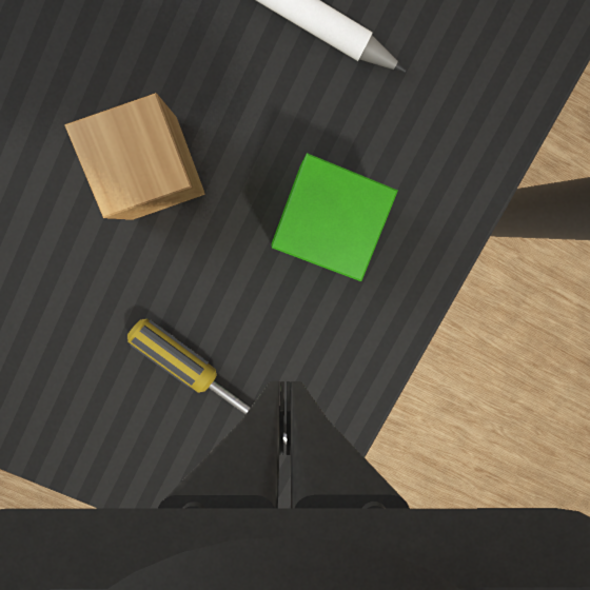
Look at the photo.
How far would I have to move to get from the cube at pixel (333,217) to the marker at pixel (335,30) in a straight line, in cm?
11.8 cm
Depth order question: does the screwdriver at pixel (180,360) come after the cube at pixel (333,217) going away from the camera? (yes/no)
yes
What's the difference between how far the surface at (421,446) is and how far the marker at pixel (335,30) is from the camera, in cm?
110.4 cm
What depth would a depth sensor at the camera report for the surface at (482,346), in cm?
131.7 cm
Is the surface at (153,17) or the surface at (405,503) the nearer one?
the surface at (405,503)
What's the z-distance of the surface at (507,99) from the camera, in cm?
28.2 cm
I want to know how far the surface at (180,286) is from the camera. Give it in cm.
28.9 cm
